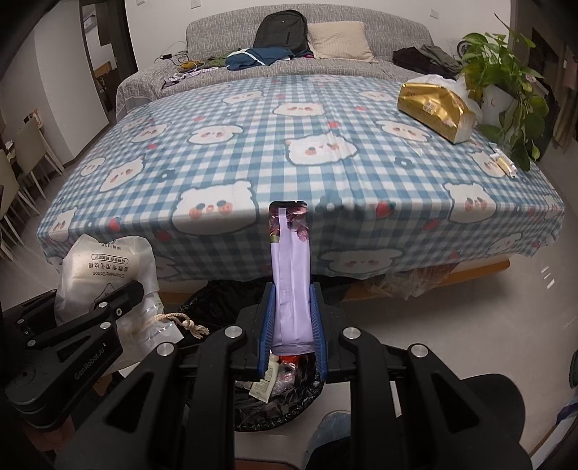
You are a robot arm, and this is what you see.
the lilac snack wrapper near (290, 282) camera depth: 12.8 cm
the point at (451, 159) camera depth: 28.5 cm
the table near (470, 252) camera depth: 32.2 cm
the point at (214, 142) camera depth: 31.7 cm
